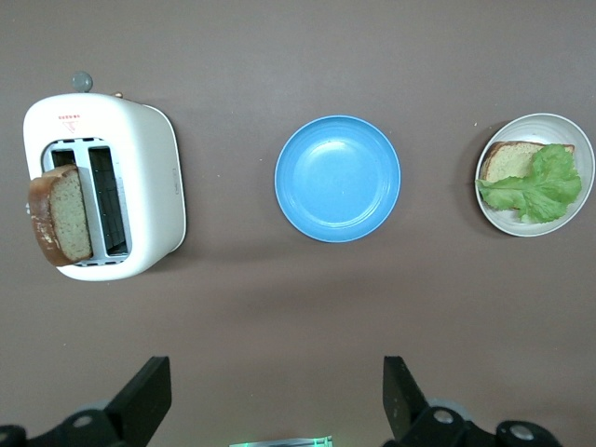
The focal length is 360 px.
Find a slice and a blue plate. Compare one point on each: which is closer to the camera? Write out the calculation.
Slice: pixel (57, 207), depth ≈ 37.3 cm
Blue plate: pixel (338, 174), depth ≈ 58.2 cm
Depths: 37.3 < 58.2
Closer to the camera: slice
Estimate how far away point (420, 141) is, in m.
0.585
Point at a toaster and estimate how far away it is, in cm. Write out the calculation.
Location: (118, 140)
Edge pixels: (92, 93), (121, 277)
Apparent size = √((121 − 92)² + (277 − 93)²) = 186 px
True size ≈ 21.6 cm
Distance from the camera = focal length × true size / apparent size = 360 × 21.6 / 186 = 41.8 cm
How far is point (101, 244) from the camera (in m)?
0.436
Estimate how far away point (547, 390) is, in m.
0.683
